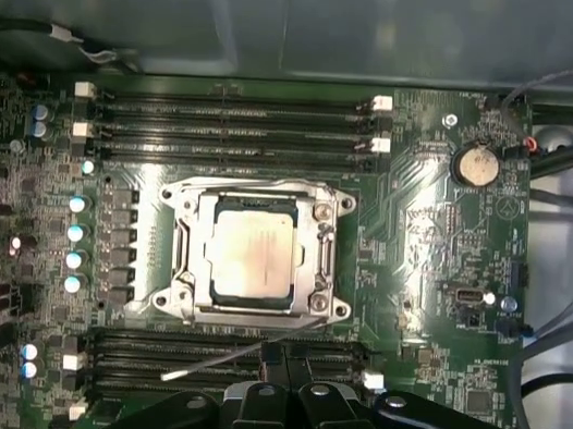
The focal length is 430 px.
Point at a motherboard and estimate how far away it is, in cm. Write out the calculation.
Position in the image: (183, 221)
Edge pixels: (223, 80), (223, 393)
Apparent span = 393 - 80 = 313 px
Actual span: about 16.0 cm
Distance = focal length * actual span / apparent span = 430 * 16.0 / 313 = 22.0 cm
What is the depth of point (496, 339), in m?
0.224
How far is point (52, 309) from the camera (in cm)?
22.6
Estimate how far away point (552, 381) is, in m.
0.227
